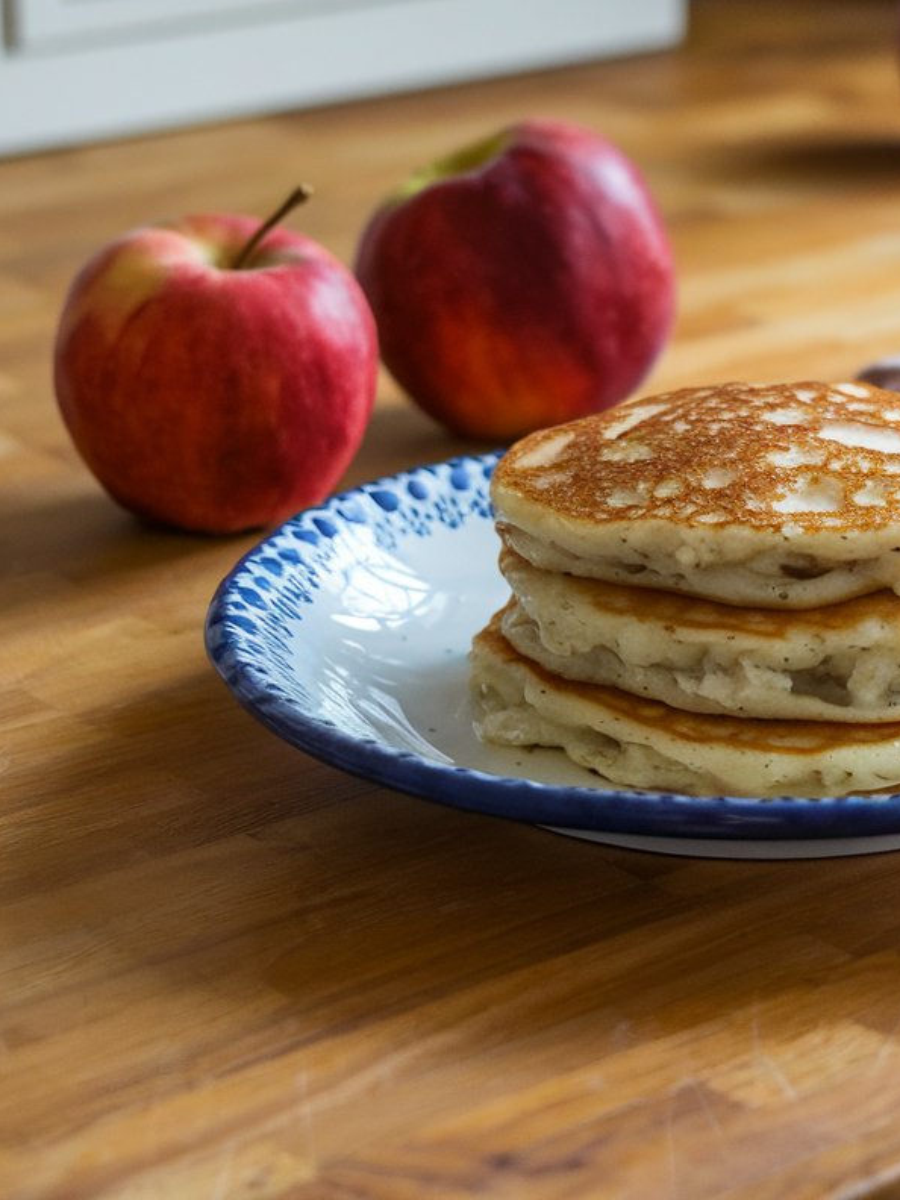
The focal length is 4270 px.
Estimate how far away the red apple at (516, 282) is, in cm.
109.2
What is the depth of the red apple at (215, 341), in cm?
102.4
